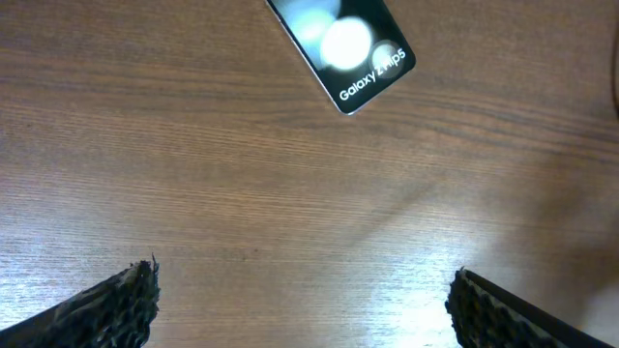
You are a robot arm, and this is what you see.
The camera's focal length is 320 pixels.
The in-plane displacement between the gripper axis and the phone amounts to 0.03m to the right and 0.06m up.
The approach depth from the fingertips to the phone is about 0.18m.
